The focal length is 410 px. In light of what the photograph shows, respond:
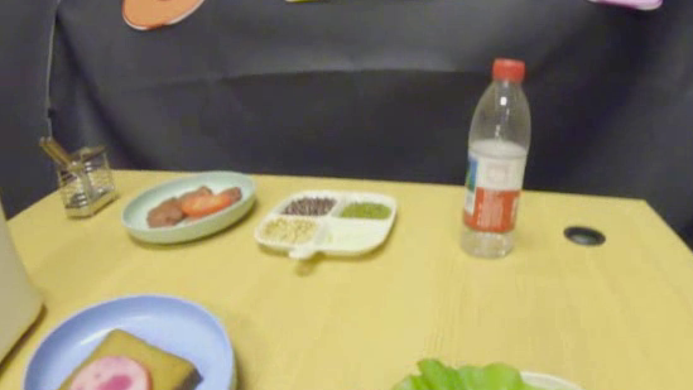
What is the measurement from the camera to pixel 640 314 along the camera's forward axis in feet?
0.925

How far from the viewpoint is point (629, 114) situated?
624 mm

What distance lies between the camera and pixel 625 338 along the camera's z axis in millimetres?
256

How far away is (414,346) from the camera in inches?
11.48

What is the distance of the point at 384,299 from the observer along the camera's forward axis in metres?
0.362

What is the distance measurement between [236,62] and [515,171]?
65.4 cm

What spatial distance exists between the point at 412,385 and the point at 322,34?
716 mm

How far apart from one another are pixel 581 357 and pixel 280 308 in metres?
0.262

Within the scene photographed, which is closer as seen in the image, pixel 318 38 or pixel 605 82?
pixel 605 82

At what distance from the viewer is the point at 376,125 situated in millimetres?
773

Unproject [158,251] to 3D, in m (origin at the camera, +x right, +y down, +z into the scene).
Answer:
(-0.259, 0.075, 0.492)

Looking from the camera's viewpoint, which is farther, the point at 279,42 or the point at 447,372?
the point at 279,42

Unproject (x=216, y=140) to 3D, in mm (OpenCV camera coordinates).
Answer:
(-299, -137, 867)

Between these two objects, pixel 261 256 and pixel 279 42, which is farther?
pixel 279 42

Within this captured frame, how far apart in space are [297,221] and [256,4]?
0.562 metres

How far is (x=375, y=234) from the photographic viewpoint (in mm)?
473

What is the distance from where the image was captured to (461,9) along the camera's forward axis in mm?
656
